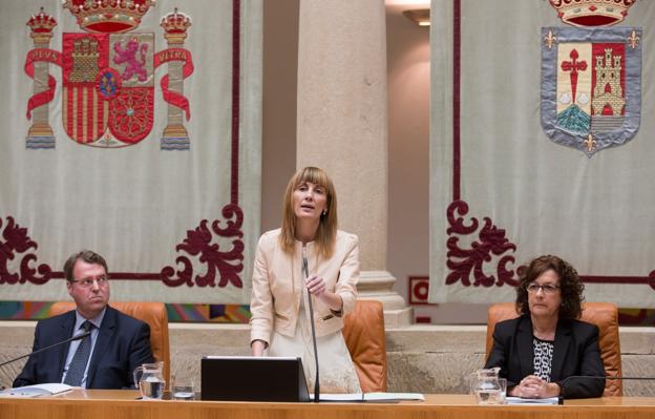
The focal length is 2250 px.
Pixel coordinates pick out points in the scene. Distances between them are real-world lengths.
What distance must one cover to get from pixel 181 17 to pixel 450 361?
8.20ft

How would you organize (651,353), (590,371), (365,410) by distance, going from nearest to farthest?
1. (365,410)
2. (590,371)
3. (651,353)

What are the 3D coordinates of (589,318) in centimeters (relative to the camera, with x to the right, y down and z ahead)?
(111, 46, 950)

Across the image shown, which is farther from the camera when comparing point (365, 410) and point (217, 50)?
point (217, 50)

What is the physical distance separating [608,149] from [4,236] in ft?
11.2

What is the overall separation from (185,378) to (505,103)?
88.5 inches

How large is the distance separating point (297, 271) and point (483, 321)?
32.3 feet

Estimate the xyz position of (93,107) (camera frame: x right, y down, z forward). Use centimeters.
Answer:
(-130, -57, 1248)

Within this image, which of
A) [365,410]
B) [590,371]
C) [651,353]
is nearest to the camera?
[365,410]

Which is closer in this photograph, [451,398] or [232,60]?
[451,398]

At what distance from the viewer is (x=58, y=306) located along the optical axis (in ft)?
33.3

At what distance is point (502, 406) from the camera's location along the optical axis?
6840mm

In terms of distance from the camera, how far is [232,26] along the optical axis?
12.5 meters

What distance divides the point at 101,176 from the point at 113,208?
19 cm

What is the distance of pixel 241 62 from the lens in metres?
12.4

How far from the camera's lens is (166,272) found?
1242 cm

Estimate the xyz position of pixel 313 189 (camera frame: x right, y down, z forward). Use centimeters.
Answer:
(-5, -7, 838)

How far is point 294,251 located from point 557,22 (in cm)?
387

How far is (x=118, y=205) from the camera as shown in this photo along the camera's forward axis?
1253cm

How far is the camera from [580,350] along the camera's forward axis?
8.79 meters

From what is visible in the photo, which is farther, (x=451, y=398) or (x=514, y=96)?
(x=514, y=96)

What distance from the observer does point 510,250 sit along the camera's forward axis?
39.1ft

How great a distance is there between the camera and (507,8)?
12.1 metres
